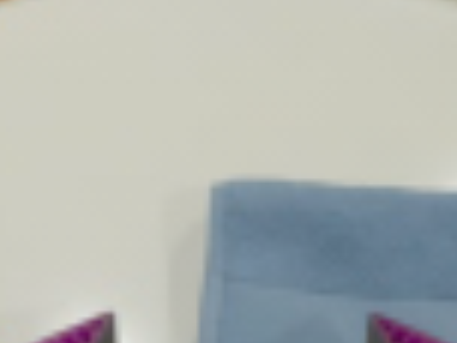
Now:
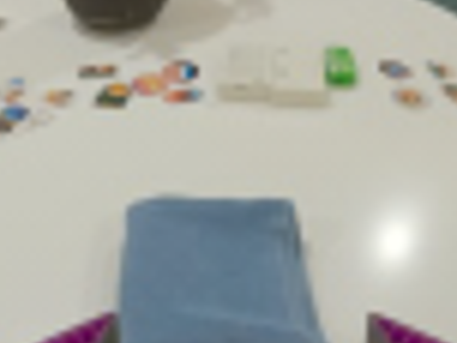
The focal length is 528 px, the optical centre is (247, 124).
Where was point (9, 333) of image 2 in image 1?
out of view
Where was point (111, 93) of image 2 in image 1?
out of view
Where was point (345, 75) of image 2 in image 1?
out of view
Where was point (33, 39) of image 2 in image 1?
out of view
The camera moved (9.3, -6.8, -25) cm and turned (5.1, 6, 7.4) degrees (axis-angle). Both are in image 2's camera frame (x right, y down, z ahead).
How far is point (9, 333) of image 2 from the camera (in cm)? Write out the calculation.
Match in image 1: out of view, so can't triangulate
Depth by eye ~ 42.9 cm
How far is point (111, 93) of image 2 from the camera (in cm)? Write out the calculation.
Match in image 1: out of view, so can't triangulate
Depth by eye ~ 74.7 cm
